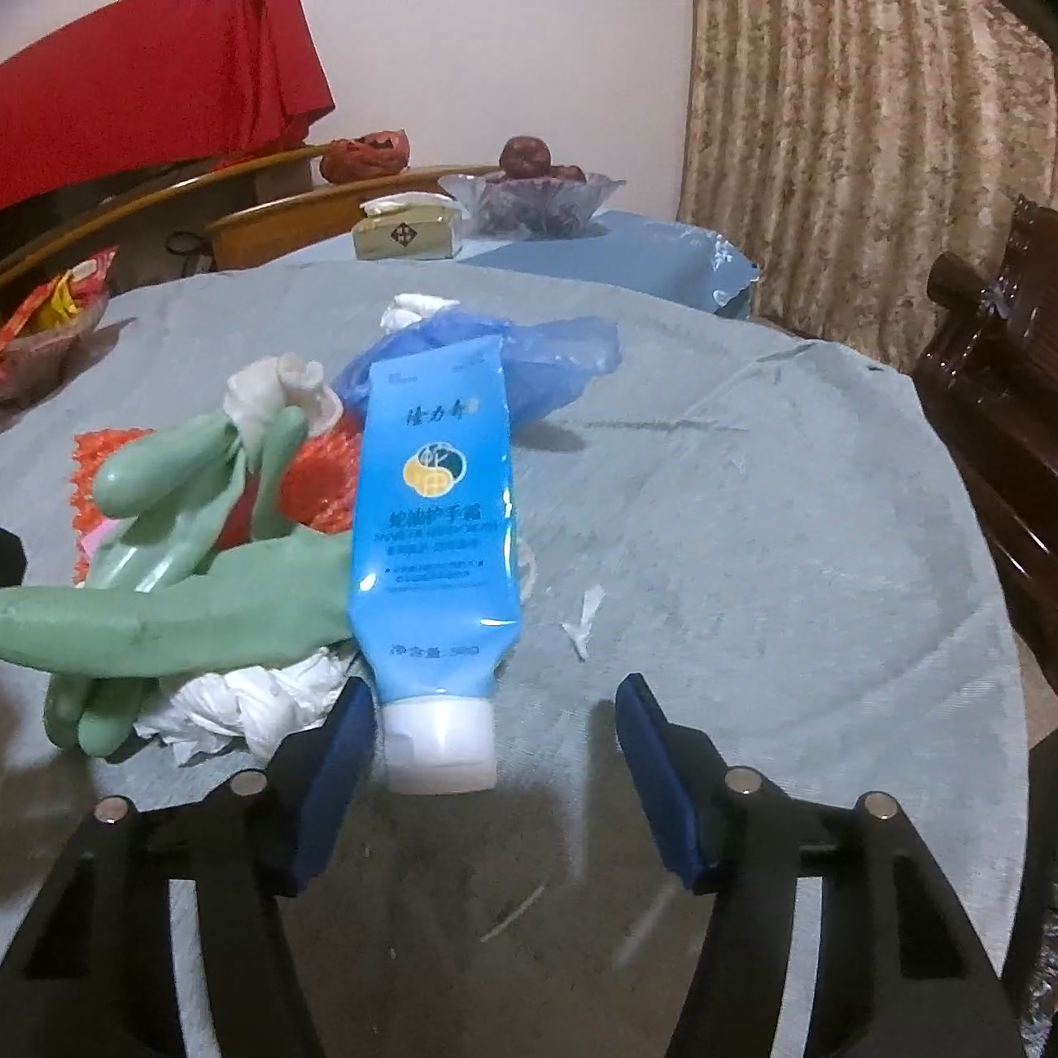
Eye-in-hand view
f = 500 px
### Hit the grey-blue cloth at (x=767, y=509) from its right side, as seen in the image: would it move toward the picture's middle?
Yes.

### To tow the grey-blue cloth at (x=767, y=509) toward the nearer side edge of the picture, do you pull it left?
No.

